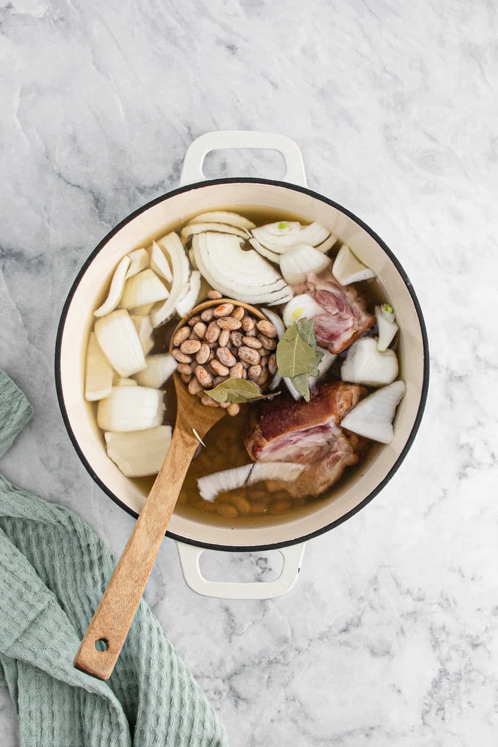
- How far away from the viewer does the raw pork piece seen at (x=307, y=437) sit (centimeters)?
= 66.8
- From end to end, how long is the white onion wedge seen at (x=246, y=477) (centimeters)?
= 8.4
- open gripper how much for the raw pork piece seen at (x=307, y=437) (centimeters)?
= 7.9
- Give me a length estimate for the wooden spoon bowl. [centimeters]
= 27.4
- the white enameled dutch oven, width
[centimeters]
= 27.4
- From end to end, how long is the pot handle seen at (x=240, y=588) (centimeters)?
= 8.3
